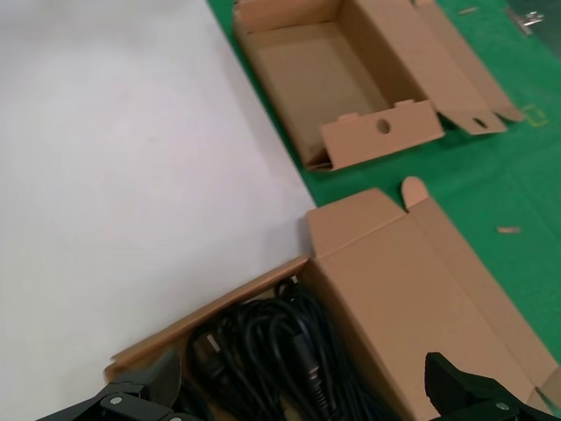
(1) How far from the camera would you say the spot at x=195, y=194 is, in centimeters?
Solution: 36.7 centimeters
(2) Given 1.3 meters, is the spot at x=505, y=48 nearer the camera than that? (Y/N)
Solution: Y
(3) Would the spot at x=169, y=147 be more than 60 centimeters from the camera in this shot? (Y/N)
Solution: N
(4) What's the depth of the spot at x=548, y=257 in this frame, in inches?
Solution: 17.8 inches
